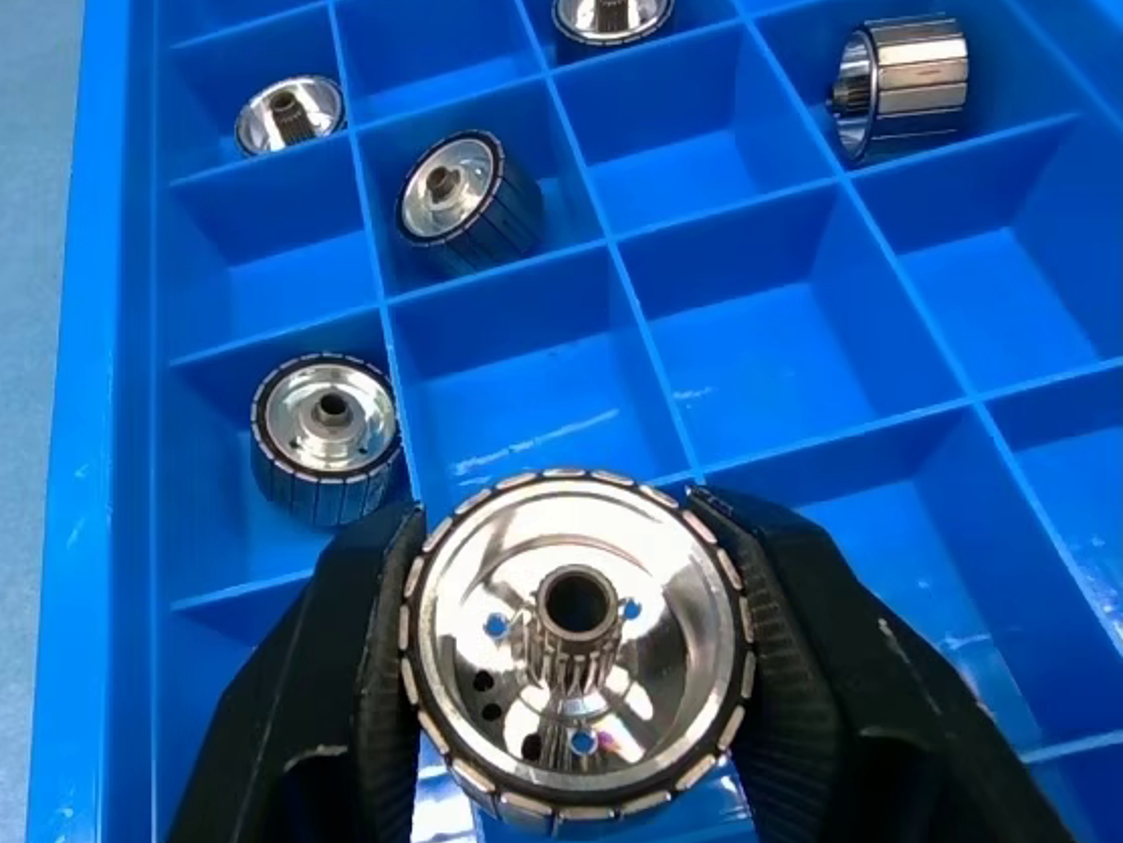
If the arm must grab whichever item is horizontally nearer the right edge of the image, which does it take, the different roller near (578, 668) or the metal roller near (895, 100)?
the metal roller
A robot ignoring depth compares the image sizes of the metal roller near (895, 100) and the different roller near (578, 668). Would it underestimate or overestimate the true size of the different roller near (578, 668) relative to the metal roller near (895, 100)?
overestimate
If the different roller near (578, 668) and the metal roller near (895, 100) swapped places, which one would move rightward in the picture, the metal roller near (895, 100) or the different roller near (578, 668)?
the different roller
